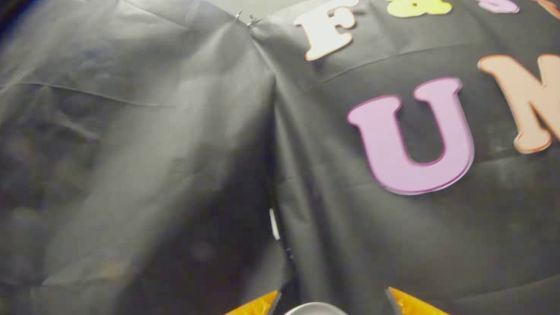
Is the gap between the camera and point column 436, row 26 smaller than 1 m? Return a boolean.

true

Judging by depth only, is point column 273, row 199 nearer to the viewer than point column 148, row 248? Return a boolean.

false

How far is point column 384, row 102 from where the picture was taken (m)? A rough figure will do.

about 0.65 m

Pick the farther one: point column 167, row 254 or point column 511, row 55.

point column 511, row 55

